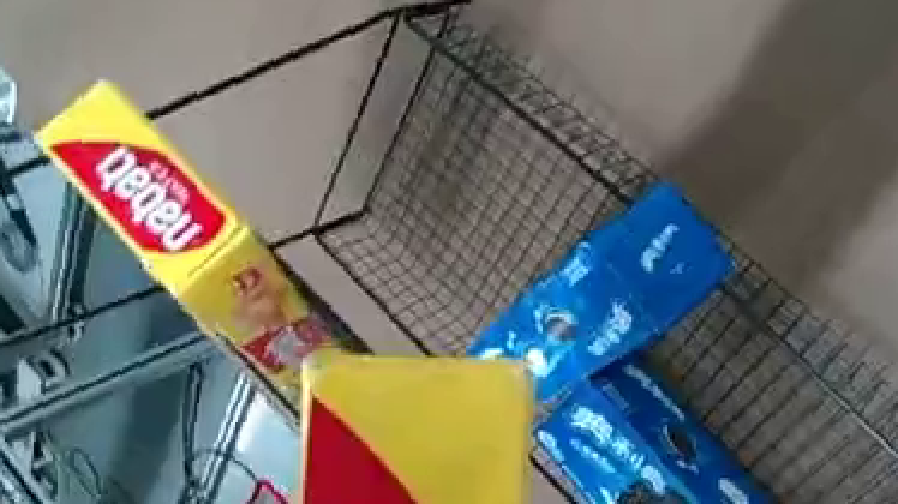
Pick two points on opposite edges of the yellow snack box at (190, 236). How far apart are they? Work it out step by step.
Actual size ≈ 3.8 cm
Opposite edges: (151, 274), (226, 203)
Size in pixels = sqrt((226 - 151)^2 + (274 - 203)^2) = 103 px
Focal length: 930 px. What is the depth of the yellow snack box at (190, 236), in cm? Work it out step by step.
Depth = focal length * actual size / size in pixels = 930 * 3.8 / 103 = 34.3 cm
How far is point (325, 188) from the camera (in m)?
0.687
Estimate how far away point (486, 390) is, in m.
0.129
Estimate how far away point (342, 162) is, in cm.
61.9
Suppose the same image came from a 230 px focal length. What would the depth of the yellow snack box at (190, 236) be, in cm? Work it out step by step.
Depth = focal length * actual size / size in pixels = 230 * 3.8 / 103 = 8.5 cm
